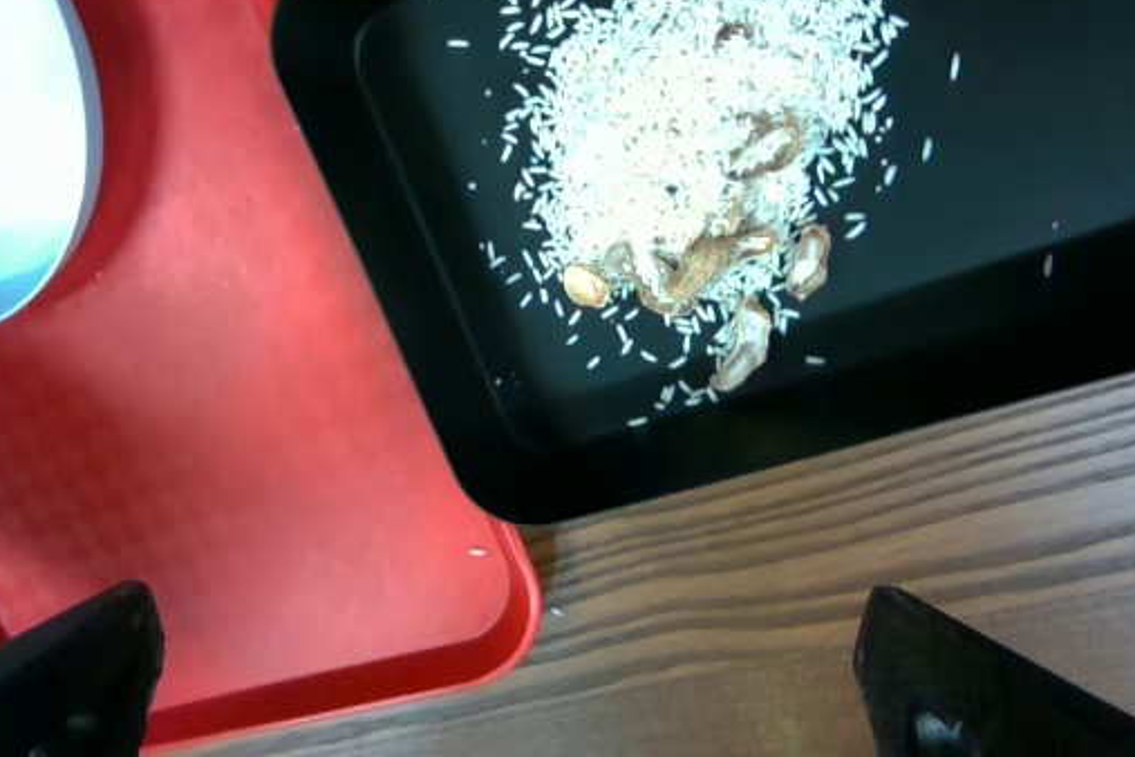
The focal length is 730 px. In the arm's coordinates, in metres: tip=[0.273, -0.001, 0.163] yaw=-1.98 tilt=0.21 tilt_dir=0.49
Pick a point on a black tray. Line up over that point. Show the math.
Black tray: at (1080, 126)
Where the gripper would land: (592, 313)
Gap right in the image ≈ 0.141 m
Gap up in the image ≈ 0.064 m
Image right, in the arm's axes = (cos(yaw), sin(yaw)) = (cos(-1.98), sin(-1.98)) = (-0.398, -0.917)
Image up, in the arm's axes = (-sin(yaw), cos(yaw)) = (0.917, -0.398)
Move = gap right * image right + gap up * image up = 0.141 * (-0.398, -0.917) + 0.064 * (0.917, -0.398) = (0.003, -0.155) m
Target = tip + move = (0.273, -0.001) + (0.003, -0.155) = (0.276, -0.156) m
Distance to move = sqrt(0.003^2 + (-0.155)^2) = 0.155 m
Already lined up (within 0.02 m)? 0.155 >= 0.02, so no
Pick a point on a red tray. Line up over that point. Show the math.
Red tray: at (169, 435)
Where the gripper would land: (592, 313)
Gap right in the image ≈ -0.177 m
Gap up in the image ≈ -0.064 m
Image right, in the arm's axes = (cos(yaw), sin(yaw)) = (cos(-1.98), sin(-1.98)) = (-0.398, -0.917)
Image up, in the arm's axes = (-sin(yaw), cos(yaw)) = (0.917, -0.398)
Move = gap right * image right + gap up * image up = -0.177 * (-0.398, -0.917) + (-0.064) * (0.917, -0.398) = (0.012, 0.188) m
Target = tip + move = (0.273, -0.001) + (0.012, 0.188) = (0.285, 0.187) m
Distance to move = sqrt(0.012^2 + 0.188^2) = 0.188 m
Already lined up (within 0.02 m)? 0.188 >= 0.02, so no
